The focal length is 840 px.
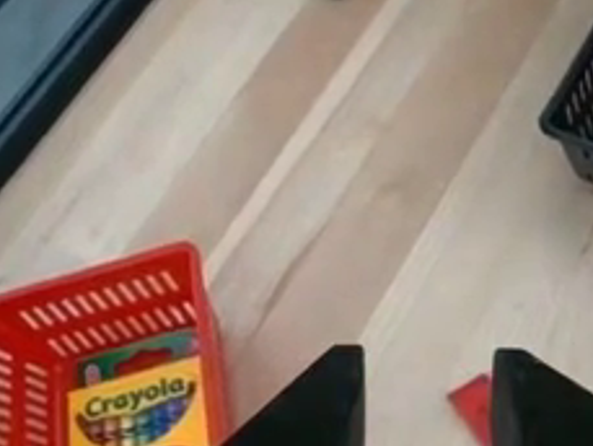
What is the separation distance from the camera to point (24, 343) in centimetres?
40.9

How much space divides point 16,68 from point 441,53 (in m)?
1.567

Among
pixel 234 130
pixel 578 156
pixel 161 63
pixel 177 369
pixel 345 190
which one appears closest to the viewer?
pixel 578 156

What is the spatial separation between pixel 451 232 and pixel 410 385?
0.265ft

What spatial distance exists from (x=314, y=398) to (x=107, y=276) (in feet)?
1.021

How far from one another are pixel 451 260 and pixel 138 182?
18.6 cm

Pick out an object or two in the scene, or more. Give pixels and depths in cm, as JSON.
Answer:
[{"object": "crayon box", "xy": [130, 442], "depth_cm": 39.3}]

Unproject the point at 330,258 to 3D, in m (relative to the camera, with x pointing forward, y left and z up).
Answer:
(0.424, -0.018, -0.018)

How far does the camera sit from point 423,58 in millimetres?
472

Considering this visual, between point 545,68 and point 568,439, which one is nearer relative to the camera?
point 568,439

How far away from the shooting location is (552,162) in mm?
416

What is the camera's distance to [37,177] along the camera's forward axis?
19.88 inches

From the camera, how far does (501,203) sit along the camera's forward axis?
41.3 cm

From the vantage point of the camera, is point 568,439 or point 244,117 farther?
point 244,117

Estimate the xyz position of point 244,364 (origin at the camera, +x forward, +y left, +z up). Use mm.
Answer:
(408, 24, -69)

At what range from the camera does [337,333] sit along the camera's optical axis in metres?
0.403

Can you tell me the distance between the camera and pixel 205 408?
355mm

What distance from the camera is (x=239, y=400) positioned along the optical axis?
40.0 cm
